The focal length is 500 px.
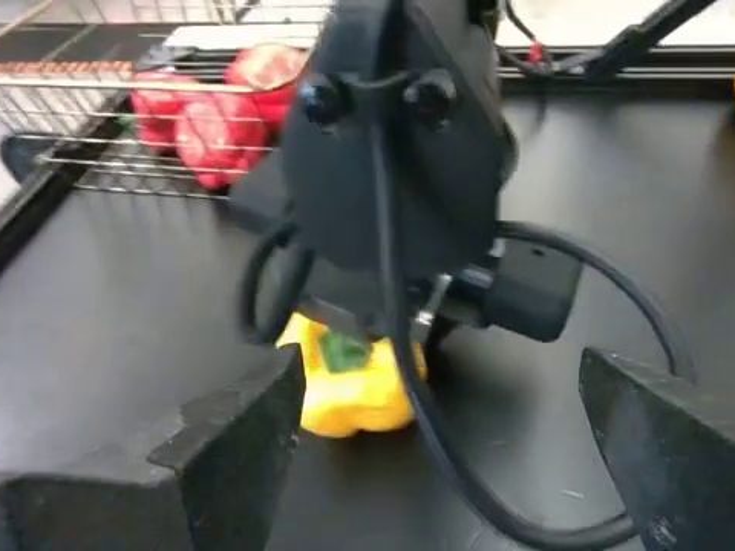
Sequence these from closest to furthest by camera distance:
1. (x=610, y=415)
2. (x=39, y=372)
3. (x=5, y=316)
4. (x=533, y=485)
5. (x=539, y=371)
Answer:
(x=610, y=415) < (x=533, y=485) < (x=539, y=371) < (x=39, y=372) < (x=5, y=316)

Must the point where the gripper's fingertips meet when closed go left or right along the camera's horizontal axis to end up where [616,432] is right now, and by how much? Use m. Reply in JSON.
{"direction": "right", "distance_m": 0.029}

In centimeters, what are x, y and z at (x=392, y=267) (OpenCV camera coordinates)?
(0.8, -0.2, 14.7)

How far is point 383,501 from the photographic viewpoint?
258 mm

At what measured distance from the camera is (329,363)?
0.246 m

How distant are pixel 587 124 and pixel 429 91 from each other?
0.402 meters

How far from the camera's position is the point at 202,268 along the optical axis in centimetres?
39.3

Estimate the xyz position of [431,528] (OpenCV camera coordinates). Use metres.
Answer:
(0.032, 0.128, 0.246)

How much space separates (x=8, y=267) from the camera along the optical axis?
0.423m

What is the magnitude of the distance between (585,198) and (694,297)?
117 mm

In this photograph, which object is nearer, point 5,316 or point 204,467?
point 204,467

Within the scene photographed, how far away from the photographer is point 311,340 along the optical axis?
25.0cm

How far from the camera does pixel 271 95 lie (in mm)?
448

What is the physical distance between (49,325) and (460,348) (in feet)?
0.973

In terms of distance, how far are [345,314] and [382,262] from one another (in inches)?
2.64

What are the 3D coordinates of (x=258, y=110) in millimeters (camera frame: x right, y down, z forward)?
(-96, -146, 449)

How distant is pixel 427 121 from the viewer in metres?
0.124

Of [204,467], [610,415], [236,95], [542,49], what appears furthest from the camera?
[542,49]

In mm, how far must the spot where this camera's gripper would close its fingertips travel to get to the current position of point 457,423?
187

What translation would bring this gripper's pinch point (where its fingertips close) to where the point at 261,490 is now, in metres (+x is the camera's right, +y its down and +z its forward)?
(-0.035, 0.015, -0.025)

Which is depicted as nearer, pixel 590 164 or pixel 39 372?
pixel 39 372

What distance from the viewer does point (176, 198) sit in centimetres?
45.8

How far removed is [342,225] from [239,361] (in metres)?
0.206

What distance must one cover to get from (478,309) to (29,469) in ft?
0.904

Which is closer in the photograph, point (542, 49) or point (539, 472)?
point (539, 472)

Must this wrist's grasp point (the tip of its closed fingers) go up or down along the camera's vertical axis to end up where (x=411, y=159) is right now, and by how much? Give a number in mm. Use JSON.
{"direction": "up", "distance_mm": 51}

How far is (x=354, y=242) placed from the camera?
155 millimetres
